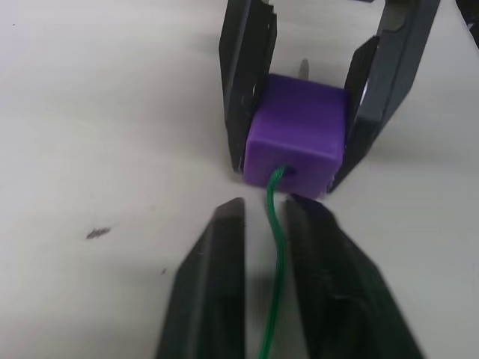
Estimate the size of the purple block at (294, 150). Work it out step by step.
True size ≈ 3.7 cm
Edge pixels: (285, 191), (310, 82)
Size in the image = √((310 − 285)² + (191 − 82)²) = 112 px
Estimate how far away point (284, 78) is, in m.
0.10
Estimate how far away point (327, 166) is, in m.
0.09
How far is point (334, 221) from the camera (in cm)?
7.7
